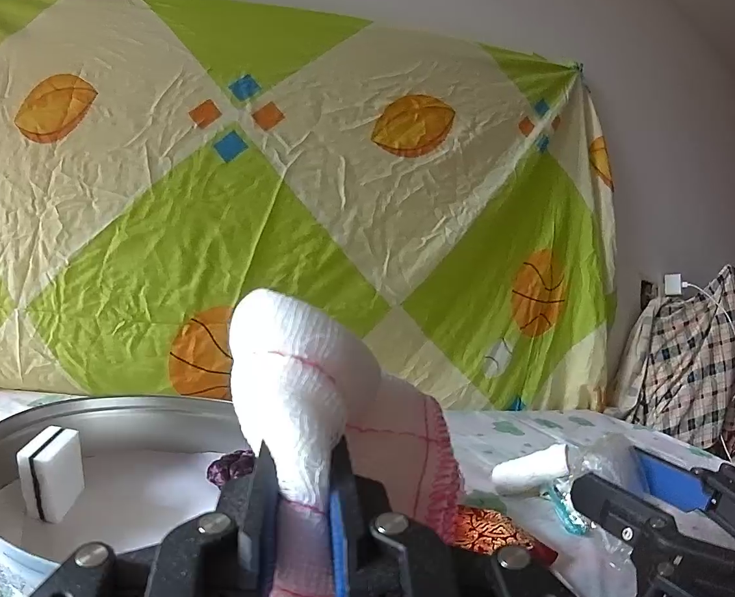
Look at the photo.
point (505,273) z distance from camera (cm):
67
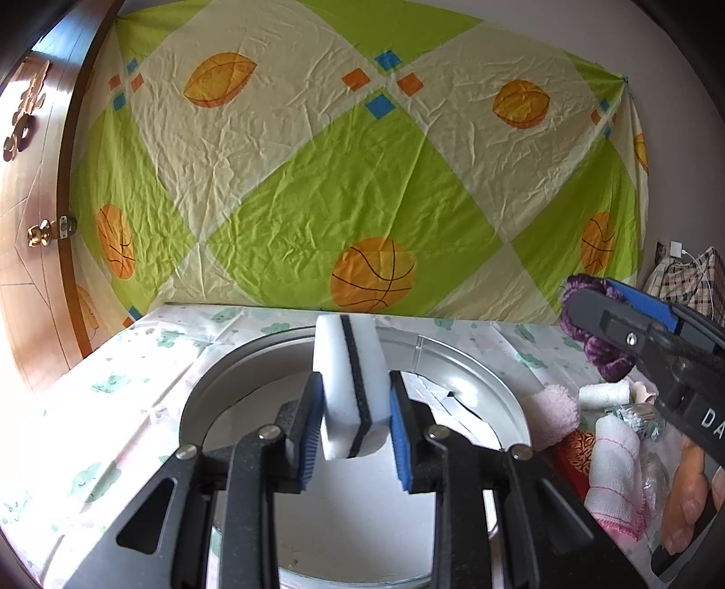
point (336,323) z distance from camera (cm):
13
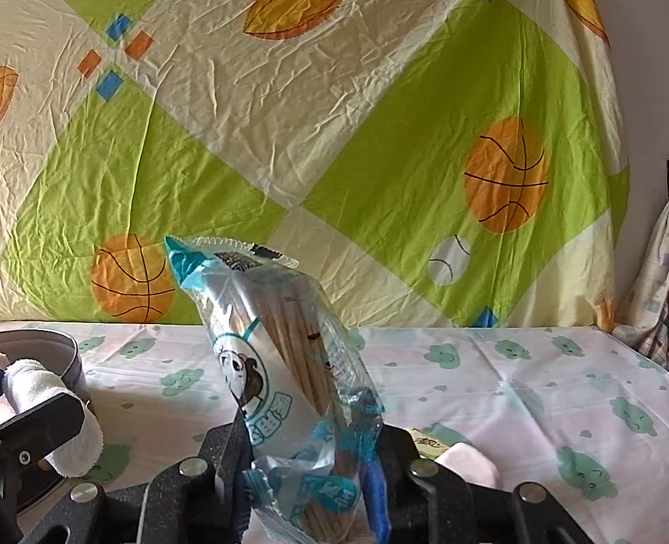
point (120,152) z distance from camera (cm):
43
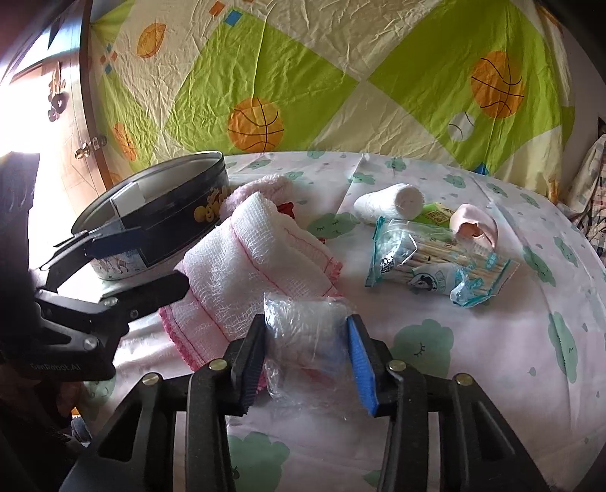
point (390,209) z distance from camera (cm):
18
